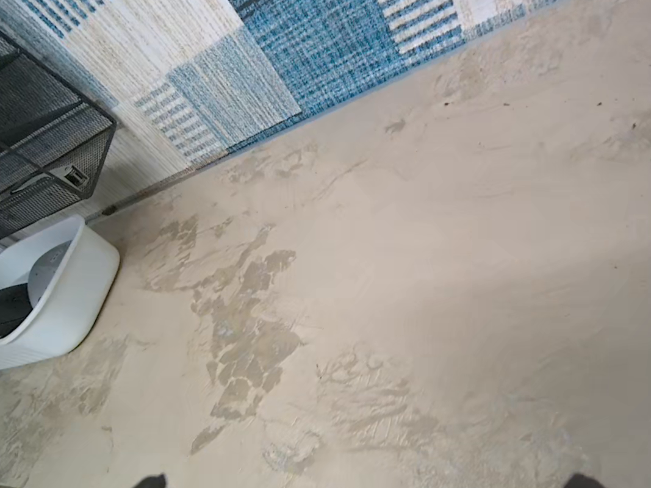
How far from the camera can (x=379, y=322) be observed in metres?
0.292

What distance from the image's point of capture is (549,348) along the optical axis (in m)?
0.217

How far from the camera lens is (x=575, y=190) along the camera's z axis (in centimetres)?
26.1

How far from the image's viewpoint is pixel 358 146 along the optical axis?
0.426 meters

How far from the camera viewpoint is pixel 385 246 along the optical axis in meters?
0.330

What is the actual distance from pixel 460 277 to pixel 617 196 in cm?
10.7

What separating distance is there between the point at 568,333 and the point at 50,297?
0.519 meters

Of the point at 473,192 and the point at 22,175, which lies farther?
the point at 22,175

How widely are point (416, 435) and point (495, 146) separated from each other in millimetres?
215

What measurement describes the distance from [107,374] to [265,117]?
341 mm

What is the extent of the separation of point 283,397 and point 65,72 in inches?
19.77

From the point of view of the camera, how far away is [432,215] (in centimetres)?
32.1

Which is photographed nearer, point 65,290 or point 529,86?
point 529,86

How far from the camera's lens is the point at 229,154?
2.049 ft

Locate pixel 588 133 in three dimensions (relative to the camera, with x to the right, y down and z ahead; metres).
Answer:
(0.188, -0.073, 0.279)

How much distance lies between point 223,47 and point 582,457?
1.676ft

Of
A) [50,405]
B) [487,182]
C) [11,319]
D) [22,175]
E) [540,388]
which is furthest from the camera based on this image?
[22,175]

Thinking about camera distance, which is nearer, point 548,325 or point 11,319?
point 548,325

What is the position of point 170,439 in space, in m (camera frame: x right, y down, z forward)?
(-0.127, 0.152, 0.348)

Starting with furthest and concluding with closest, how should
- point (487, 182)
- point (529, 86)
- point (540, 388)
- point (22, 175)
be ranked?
point (22, 175), point (529, 86), point (487, 182), point (540, 388)

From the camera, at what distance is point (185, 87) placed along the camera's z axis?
557mm

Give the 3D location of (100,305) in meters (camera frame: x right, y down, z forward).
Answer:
(-0.279, 0.074, 0.545)

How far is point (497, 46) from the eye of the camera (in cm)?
38.9
